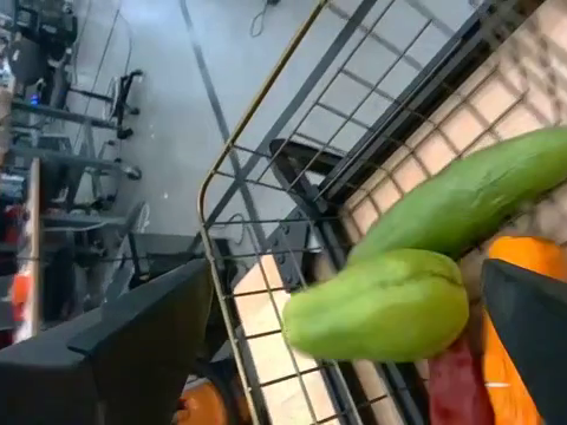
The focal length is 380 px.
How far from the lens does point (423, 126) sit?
0.27m

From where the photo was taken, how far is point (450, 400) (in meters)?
0.20

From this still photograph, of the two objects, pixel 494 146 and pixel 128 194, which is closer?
pixel 494 146

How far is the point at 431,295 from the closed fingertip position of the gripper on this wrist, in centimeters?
10.6

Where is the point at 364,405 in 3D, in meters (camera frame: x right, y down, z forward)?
(0.059, 0.140, 0.270)

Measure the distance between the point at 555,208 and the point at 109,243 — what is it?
3848 millimetres

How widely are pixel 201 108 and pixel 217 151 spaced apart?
43.1 cm

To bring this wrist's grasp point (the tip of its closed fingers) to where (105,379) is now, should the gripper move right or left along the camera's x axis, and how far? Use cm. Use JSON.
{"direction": "left", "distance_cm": 4.7}

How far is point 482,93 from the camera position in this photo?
24.1 cm

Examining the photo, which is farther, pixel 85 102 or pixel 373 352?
pixel 85 102

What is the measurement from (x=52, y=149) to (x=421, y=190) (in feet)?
12.68

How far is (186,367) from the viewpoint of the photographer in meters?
0.09

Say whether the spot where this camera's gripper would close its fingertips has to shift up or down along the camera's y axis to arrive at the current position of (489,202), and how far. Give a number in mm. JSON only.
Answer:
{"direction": "up", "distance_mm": 26}

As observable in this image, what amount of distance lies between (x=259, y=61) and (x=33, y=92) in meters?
2.64

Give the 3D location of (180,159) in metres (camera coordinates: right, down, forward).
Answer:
(-0.724, -0.371, 2.774)

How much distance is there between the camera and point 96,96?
156.40 inches

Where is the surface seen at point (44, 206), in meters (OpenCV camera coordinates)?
(-2.041, -0.055, 3.422)

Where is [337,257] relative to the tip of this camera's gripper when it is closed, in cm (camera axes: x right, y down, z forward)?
(2.6, 1.7, 20.3)

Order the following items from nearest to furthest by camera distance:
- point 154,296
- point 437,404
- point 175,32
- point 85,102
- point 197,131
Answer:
point 154,296, point 437,404, point 197,131, point 175,32, point 85,102

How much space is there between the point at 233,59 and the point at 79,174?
2.19 metres

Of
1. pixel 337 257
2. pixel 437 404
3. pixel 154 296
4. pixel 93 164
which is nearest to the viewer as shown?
pixel 154 296

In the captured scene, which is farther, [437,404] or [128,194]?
[128,194]

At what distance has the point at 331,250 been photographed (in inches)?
12.31

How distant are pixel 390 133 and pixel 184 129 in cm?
265.3

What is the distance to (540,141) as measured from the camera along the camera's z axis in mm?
185

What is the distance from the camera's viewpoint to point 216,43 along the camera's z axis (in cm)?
249.1

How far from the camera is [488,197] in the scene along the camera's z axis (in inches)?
7.70
